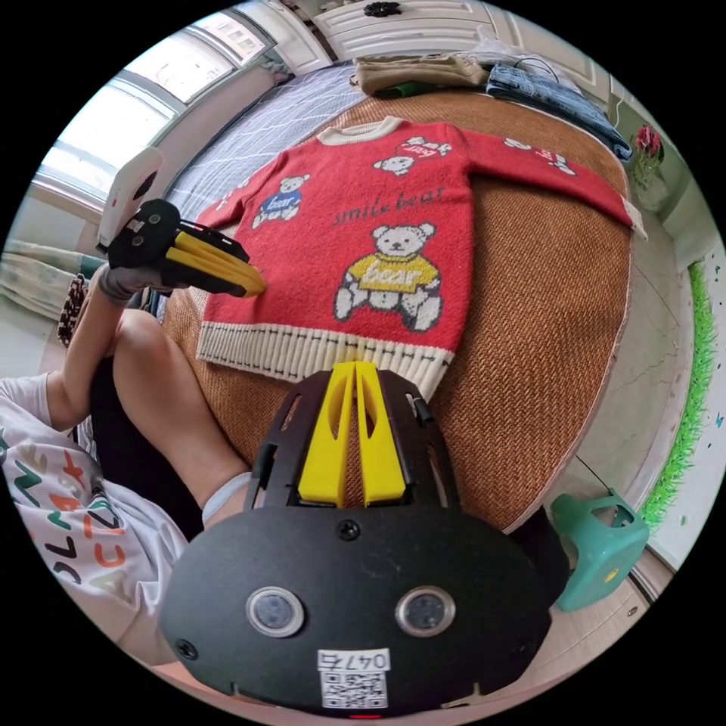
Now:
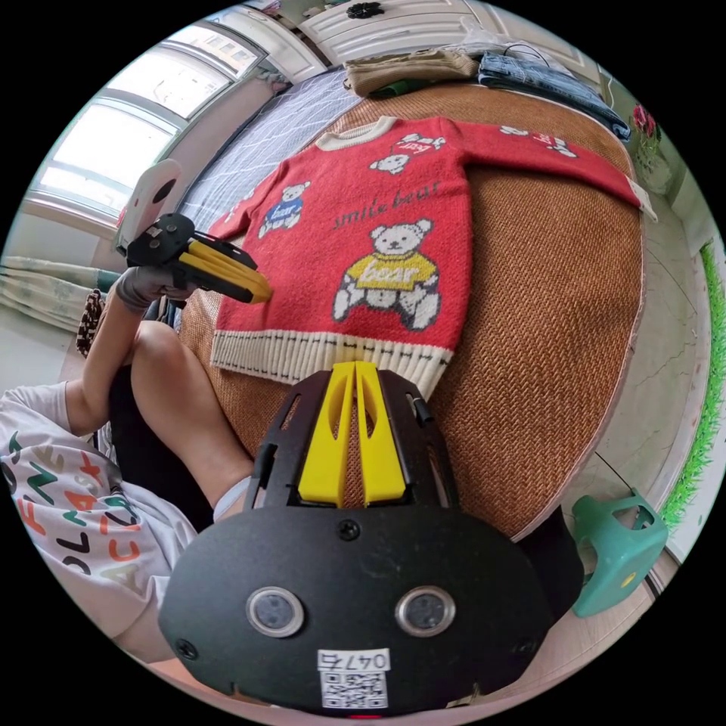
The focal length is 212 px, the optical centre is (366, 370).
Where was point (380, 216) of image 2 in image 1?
[383, 216]
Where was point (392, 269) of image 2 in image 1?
[394, 271]
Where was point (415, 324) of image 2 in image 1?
[417, 326]
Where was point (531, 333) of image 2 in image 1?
[524, 339]
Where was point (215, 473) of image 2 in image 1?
[202, 472]
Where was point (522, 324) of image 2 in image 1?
[516, 330]
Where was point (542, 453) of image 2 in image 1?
[531, 449]
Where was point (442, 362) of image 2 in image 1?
[444, 363]
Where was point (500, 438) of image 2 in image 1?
[493, 435]
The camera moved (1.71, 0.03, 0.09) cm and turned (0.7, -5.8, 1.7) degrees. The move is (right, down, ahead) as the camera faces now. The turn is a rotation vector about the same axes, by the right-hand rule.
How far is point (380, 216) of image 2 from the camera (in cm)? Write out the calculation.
In image 1: (383, 216)
Lens distortion: too large to triangulate
Depth by eye ≈ 18.3 cm
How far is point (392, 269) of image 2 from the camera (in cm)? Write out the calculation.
In image 1: (394, 271)
Lens distortion: small
Without the rotation = (394, 271) rotated by (-0.7, 5.8, -1.7) degrees = (413, 271)
Disparity in x = 413 - 392 = 21 px
Pixels from centre = 413 - 366 = 47 px
Depth = (focal length * move right - pixels from centre * move ahead) / disparity = (212 * 1.71 - 47 * 0.09) / 21 = (362.52 - 4.23) / 21 = 358.29 / 21 = 17.1 cm
